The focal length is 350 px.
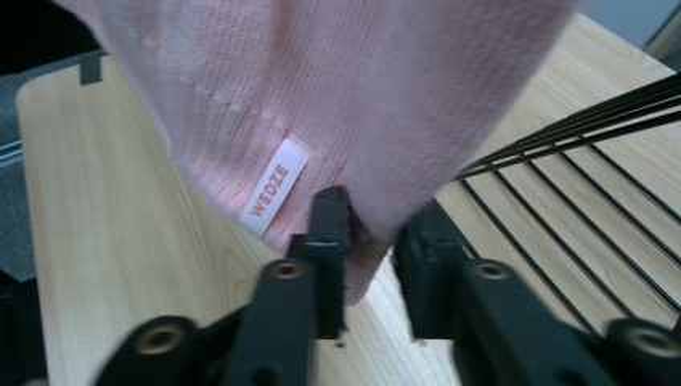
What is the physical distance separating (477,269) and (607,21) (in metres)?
1.55

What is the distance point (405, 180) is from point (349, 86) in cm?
3.2

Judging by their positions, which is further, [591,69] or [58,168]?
[591,69]

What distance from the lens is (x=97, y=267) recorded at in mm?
256

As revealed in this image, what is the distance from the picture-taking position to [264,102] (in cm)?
13.1

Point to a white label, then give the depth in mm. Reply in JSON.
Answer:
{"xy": [275, 188], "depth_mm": 125}

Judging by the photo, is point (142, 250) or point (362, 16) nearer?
point (362, 16)

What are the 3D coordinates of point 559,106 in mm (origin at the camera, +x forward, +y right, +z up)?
(333, 211, 82)

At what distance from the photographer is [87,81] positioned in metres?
0.36

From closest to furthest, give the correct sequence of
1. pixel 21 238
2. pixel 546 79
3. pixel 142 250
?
pixel 142 250, pixel 546 79, pixel 21 238

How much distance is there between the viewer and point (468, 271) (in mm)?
69

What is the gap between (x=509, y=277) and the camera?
0.07 meters

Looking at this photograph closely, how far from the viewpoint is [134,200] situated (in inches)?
11.26

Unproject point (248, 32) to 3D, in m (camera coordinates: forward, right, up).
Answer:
(0.120, -0.032, 0.055)

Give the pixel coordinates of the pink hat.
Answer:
(362, 97)

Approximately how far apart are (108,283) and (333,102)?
24.0 centimetres

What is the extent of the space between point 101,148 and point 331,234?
0.32 meters

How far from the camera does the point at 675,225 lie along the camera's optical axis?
0.874 feet

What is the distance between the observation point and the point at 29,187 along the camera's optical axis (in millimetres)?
294
